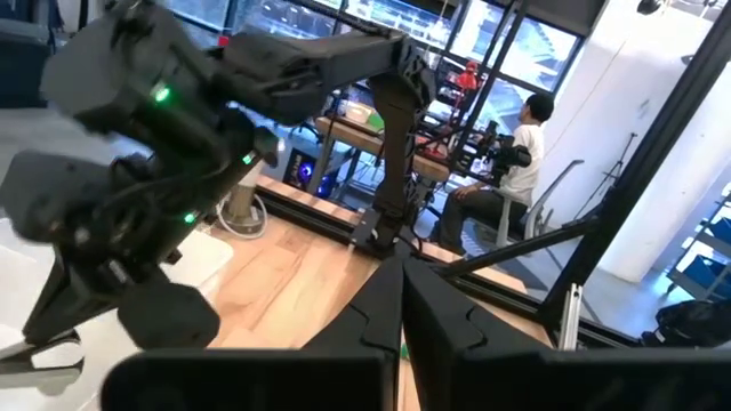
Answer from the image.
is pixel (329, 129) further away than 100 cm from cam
yes
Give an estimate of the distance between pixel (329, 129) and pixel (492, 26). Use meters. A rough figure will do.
3.19 m
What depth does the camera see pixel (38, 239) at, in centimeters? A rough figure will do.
20 cm
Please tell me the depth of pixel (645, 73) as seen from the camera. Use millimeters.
3696 mm
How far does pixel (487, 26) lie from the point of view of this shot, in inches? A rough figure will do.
164 in
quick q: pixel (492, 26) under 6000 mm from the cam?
yes
